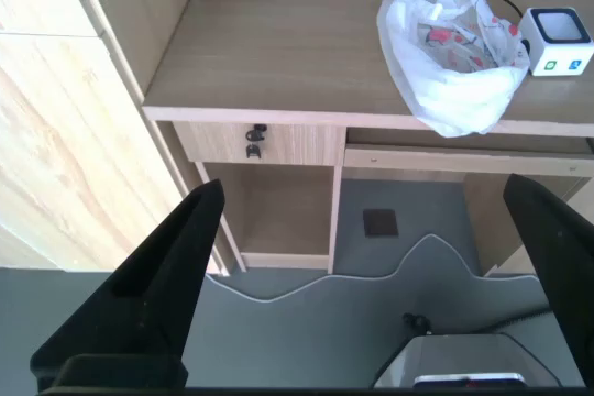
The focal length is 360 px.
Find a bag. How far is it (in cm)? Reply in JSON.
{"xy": [454, 53], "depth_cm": 67.2}
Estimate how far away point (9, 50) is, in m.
0.486
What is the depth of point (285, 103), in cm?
57.6
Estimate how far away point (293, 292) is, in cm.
113.1
